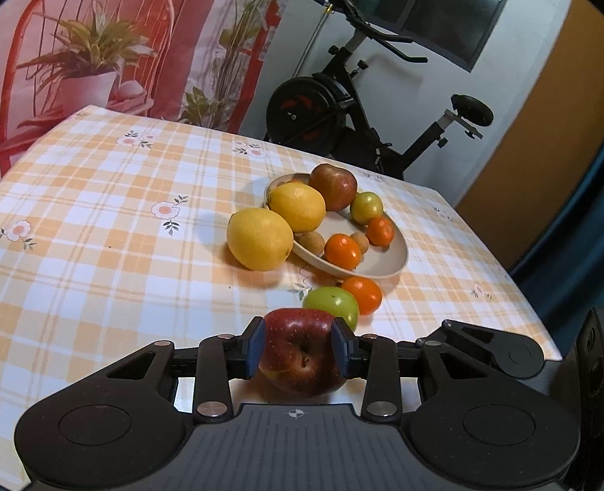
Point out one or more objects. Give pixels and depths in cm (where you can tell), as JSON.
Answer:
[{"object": "exercise bike", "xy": [341, 110], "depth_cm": 128.6}, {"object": "lemon", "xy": [297, 207], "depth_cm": 29.8}, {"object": "dark red apple", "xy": [299, 355], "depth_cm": 14.0}, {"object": "plate", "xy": [380, 270]}]

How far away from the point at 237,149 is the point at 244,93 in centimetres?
66.3

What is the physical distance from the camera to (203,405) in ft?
0.197

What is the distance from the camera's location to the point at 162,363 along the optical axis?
7.7 centimetres

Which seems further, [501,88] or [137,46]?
[501,88]

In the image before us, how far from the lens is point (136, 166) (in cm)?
31.9

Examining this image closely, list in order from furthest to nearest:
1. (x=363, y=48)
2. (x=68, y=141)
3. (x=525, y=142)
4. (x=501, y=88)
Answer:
(x=363, y=48) > (x=501, y=88) > (x=525, y=142) > (x=68, y=141)

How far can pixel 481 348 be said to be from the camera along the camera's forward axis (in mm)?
161

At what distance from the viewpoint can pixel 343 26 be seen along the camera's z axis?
1349 millimetres

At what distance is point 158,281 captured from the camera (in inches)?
8.56

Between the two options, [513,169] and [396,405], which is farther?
[513,169]

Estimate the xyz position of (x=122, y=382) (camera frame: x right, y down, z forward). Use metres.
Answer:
(-0.049, 0.037, 0.061)

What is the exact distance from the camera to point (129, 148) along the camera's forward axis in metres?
0.341

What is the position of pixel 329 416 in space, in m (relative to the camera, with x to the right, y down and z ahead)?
(0.006, 0.039, 0.057)

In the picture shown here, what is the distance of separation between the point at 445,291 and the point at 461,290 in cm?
4.7

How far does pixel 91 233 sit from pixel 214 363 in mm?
223

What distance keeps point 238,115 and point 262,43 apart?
0.306m

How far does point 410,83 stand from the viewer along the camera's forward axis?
4.279 ft
